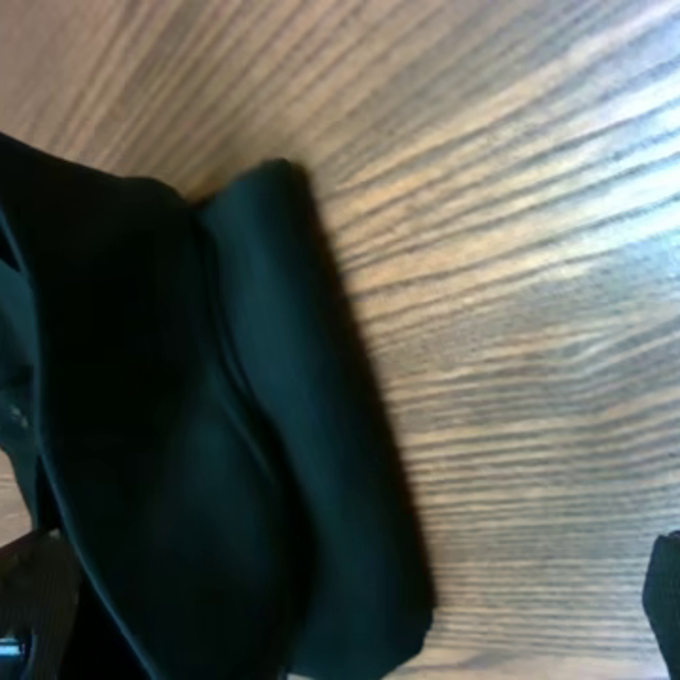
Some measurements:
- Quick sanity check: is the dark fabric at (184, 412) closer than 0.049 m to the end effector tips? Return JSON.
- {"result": false}
